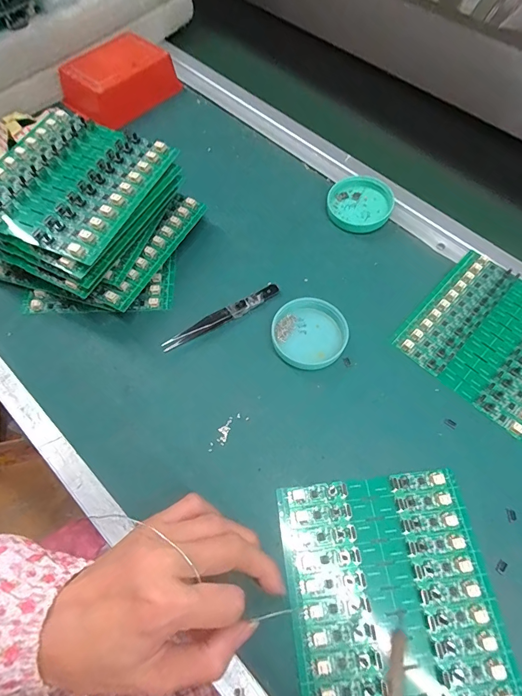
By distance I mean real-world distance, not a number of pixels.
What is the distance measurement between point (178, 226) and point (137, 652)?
0.32 metres

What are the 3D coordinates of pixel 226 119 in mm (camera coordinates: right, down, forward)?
(-43, -287, 476)

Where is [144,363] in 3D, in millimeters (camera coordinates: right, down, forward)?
(-100, 13, 325)

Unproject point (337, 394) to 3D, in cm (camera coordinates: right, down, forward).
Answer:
(6.3, 3.8, 31.4)

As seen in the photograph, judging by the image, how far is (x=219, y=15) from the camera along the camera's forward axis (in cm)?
56.1

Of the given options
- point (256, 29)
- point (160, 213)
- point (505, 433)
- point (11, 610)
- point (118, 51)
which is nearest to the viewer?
point (11, 610)

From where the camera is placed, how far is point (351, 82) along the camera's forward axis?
59.6cm

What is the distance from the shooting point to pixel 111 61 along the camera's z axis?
46.0cm

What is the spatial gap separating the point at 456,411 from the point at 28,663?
1.055ft

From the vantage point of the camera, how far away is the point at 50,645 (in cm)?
19.9

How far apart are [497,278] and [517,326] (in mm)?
52

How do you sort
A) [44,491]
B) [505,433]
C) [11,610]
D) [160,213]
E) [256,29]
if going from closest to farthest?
[11,610]
[505,433]
[160,213]
[256,29]
[44,491]

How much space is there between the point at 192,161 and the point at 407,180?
1.233ft

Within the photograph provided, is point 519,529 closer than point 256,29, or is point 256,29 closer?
point 519,529

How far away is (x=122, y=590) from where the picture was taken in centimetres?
20.0

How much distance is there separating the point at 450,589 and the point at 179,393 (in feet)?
0.78

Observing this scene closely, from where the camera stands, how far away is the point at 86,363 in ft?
1.05

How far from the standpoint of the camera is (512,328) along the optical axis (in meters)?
0.34

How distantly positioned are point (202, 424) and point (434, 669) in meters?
0.22

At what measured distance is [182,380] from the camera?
1.043 ft

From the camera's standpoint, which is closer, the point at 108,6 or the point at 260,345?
the point at 260,345

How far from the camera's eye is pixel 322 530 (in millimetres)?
268
